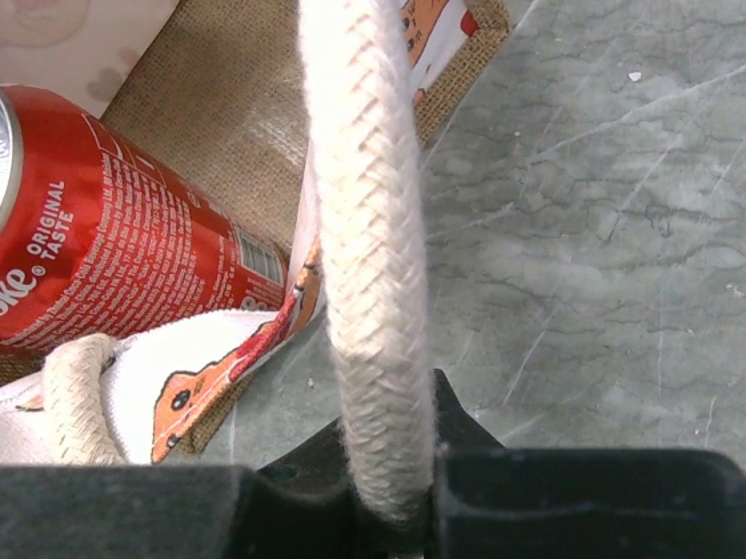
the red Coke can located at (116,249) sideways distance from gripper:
Left: 72 millimetres.
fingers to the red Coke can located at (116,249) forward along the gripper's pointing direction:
7 millimetres.
